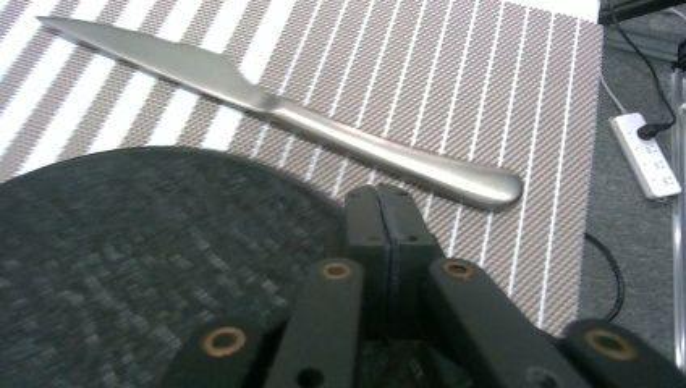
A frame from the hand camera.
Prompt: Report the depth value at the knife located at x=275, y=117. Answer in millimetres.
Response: 153

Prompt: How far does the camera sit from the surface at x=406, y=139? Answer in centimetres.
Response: 15.4

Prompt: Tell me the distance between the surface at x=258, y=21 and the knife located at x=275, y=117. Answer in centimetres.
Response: 5.6

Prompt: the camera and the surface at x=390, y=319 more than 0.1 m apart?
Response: No.

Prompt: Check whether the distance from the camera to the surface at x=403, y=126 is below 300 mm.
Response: Yes.

